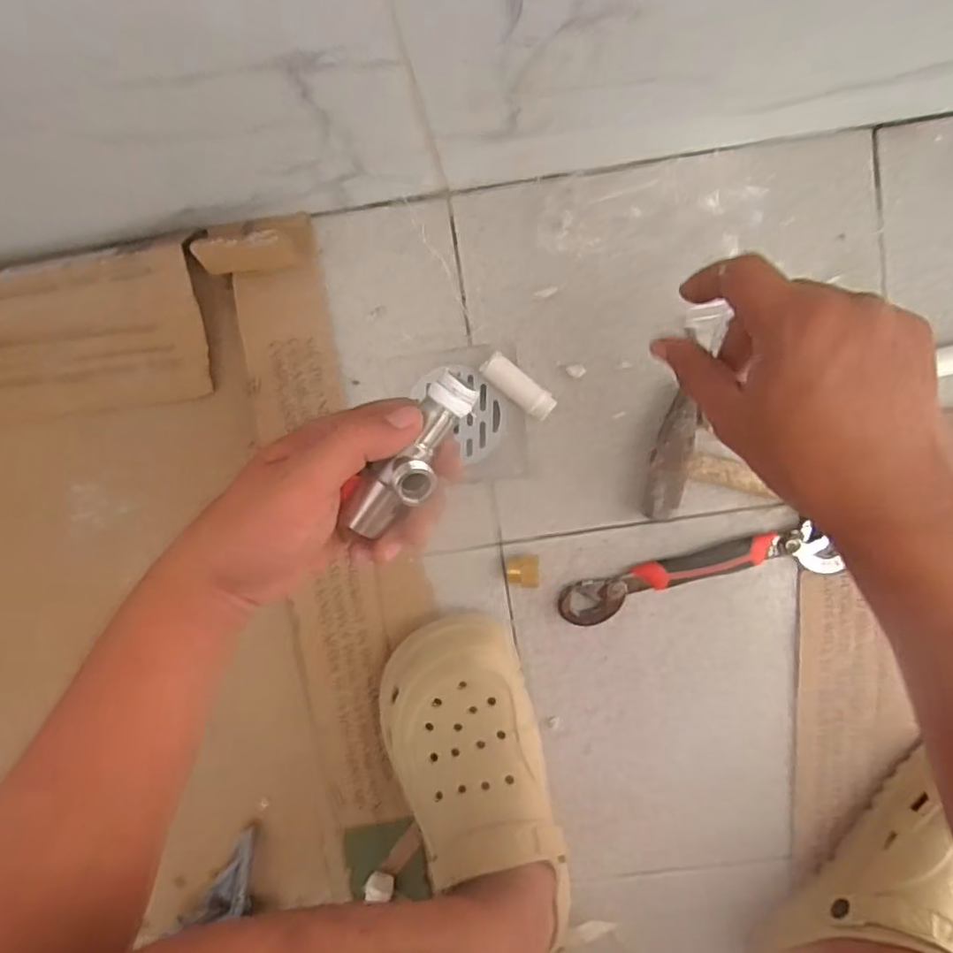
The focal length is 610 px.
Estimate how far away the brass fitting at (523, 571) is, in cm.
47.1
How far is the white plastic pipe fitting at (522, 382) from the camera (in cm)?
45.5
